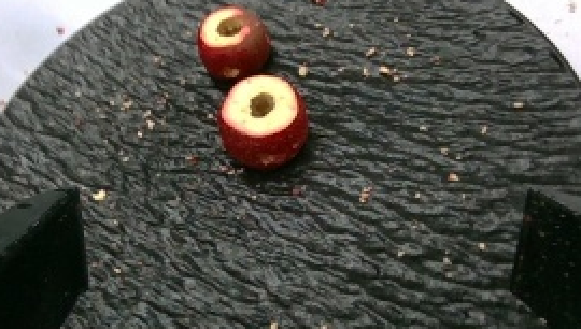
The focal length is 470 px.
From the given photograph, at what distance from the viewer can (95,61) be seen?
0.198 meters

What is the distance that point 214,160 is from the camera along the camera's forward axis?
170 mm

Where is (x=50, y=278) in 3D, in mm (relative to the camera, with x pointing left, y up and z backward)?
(40, -19, -74)

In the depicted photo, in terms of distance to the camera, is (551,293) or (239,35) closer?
(551,293)

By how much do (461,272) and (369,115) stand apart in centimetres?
6.4

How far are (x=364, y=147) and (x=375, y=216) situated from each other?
0.026 metres

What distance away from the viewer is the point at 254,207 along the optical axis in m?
0.156

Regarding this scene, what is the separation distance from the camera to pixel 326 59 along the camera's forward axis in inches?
7.31

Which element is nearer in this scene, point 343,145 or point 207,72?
point 343,145

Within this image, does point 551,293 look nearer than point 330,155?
Yes

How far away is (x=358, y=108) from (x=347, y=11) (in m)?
0.048

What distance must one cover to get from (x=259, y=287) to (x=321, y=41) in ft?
0.335

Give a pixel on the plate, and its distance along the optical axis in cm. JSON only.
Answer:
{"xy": [403, 261], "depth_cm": 13.6}

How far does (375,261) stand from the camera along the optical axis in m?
0.138

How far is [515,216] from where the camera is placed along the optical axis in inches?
5.25

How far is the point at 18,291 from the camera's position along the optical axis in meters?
0.065

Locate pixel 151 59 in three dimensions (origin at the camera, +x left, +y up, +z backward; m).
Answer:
(0.061, 0.046, -0.199)

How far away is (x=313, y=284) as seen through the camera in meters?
0.137
